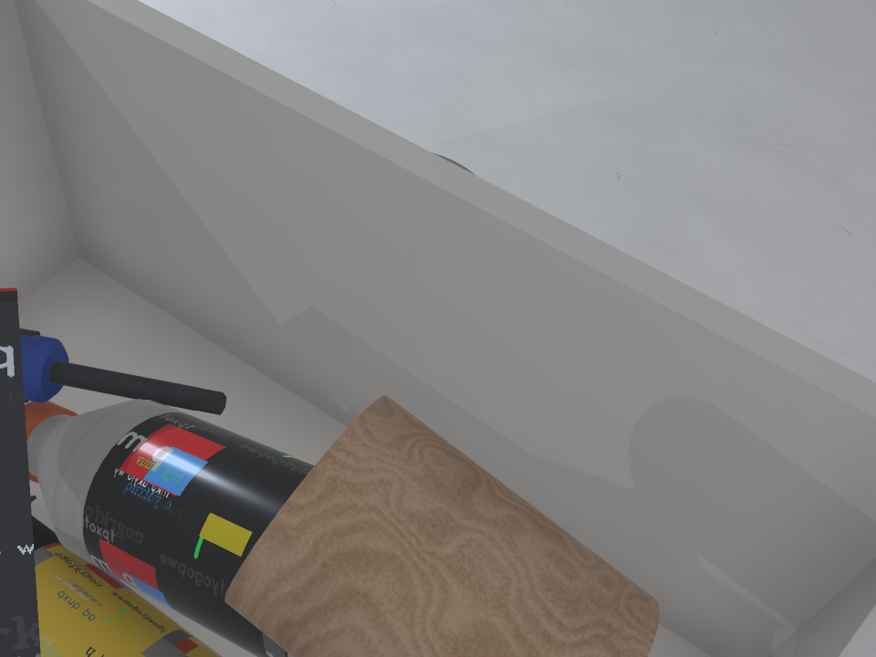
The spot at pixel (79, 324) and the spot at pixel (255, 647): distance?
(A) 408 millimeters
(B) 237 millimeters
(B)
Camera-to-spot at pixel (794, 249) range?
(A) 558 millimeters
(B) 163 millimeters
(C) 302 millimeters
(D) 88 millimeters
(A)
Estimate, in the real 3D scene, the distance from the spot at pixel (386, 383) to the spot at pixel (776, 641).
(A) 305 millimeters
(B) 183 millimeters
(B)
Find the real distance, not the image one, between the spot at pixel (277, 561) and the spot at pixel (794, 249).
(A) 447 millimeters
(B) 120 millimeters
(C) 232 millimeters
(A)
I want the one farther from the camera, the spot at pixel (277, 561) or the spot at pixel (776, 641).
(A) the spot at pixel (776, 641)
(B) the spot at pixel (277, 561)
(A)
